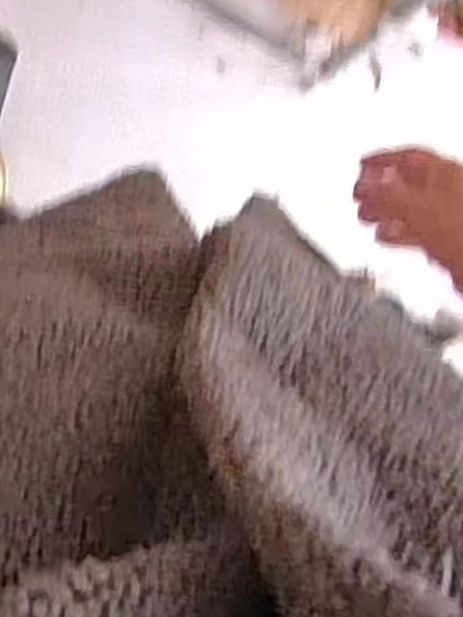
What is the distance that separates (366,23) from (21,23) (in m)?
0.717

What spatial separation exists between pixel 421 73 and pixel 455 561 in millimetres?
1252

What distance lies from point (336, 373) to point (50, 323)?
97 millimetres

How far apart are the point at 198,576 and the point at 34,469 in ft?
0.188

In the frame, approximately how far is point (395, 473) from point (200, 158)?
1.194 metres

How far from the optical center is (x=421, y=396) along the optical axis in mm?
273

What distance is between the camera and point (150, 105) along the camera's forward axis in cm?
135.8

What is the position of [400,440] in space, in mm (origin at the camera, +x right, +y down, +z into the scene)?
(50, 37, 252)

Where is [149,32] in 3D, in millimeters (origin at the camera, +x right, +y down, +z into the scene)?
(-144, -485, 1310)

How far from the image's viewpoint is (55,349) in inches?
9.72

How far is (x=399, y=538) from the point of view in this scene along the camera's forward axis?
0.230m

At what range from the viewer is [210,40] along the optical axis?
130.1cm

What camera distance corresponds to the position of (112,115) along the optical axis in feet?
4.499

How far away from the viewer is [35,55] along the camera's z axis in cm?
133.4

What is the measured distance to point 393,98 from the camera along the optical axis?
1.371 metres

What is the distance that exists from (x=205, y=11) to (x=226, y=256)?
110.9 centimetres

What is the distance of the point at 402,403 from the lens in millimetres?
268

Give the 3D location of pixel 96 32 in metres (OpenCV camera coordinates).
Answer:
(-0.240, -0.491, 1.322)
